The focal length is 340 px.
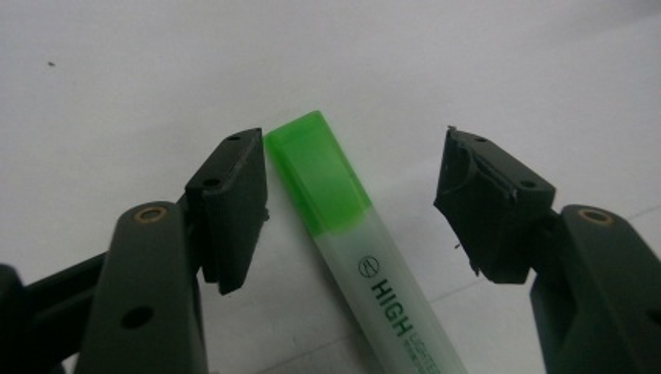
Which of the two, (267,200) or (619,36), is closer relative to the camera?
(267,200)

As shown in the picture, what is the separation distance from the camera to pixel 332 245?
112mm

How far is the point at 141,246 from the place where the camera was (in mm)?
64

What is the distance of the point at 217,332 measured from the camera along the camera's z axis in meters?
0.115

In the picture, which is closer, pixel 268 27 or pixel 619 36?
pixel 268 27

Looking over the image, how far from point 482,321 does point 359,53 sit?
0.379 feet

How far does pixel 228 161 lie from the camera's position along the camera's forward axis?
8.6 cm

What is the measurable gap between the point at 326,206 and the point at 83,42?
108 millimetres

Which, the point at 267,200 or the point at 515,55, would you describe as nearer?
the point at 267,200

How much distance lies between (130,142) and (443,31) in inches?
5.19

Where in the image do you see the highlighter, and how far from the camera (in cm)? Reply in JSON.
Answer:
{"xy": [349, 234], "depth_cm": 11.2}

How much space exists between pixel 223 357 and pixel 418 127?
11.1 centimetres

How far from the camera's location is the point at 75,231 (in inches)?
4.50

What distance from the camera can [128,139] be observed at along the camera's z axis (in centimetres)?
12.1

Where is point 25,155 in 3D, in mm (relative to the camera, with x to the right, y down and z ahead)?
(-105, -11, 116)

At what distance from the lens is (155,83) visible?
124mm

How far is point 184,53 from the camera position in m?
0.127

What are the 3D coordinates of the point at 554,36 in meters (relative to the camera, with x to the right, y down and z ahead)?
(0.100, -0.067, 0.150)
